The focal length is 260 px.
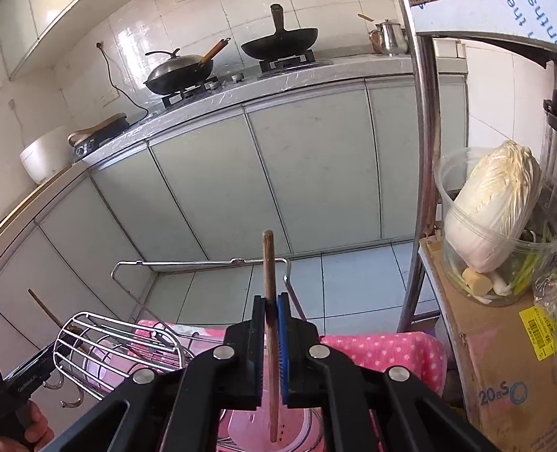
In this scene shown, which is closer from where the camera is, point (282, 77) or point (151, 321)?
point (151, 321)

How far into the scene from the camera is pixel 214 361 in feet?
0.236

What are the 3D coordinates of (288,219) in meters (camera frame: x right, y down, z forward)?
(0.041, -0.025, 1.030)

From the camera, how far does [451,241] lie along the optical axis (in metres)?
0.292

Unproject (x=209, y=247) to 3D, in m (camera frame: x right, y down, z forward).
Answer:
(-0.318, 0.100, 1.162)

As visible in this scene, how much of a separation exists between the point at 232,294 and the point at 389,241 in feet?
2.428

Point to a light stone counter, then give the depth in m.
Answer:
(268, 80), 0.696 m

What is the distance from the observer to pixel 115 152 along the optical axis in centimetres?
86.8

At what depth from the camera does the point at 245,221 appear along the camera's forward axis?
1051mm

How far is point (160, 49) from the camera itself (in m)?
1.066

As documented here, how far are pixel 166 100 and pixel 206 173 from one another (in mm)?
419

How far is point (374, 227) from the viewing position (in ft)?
3.368

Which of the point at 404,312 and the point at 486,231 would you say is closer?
the point at 486,231

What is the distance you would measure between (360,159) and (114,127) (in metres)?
1.066

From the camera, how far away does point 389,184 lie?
2.930ft

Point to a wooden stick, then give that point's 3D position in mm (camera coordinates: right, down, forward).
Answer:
(270,294), at (-4, 33, 121)

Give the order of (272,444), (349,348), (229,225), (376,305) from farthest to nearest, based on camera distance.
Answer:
(229,225), (376,305), (349,348), (272,444)

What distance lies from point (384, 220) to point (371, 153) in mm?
308

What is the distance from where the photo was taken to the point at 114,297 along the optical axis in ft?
3.254
